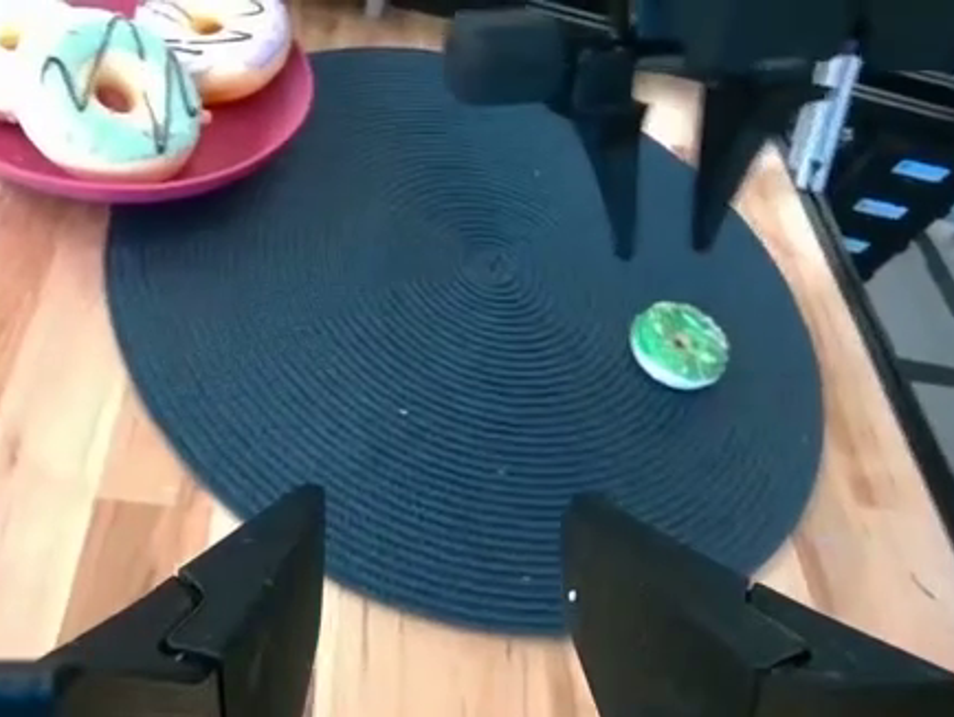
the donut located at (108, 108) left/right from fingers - 13.9 cm to the left.
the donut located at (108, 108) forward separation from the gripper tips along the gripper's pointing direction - 25.2 cm.
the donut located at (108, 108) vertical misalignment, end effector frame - 7.1 cm up.
